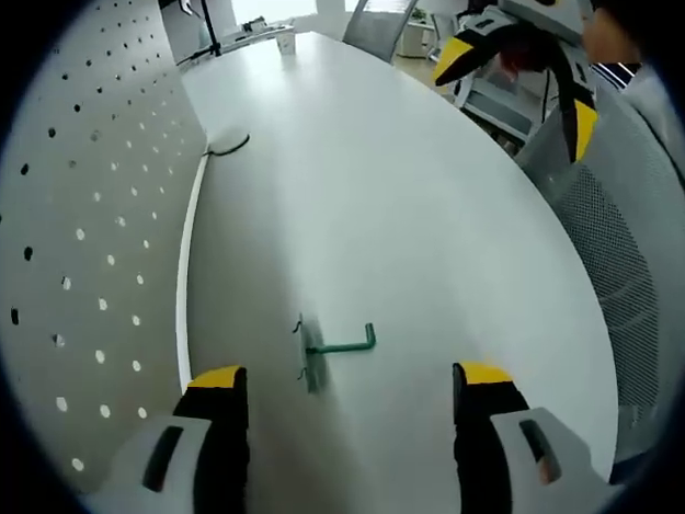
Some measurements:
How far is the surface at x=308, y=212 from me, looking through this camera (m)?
0.177

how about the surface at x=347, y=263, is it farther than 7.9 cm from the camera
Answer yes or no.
yes

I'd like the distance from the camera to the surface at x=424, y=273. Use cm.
14.7

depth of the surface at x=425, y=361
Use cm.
12.0

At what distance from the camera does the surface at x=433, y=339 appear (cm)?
12.6

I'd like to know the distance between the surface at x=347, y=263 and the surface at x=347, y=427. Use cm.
10.4

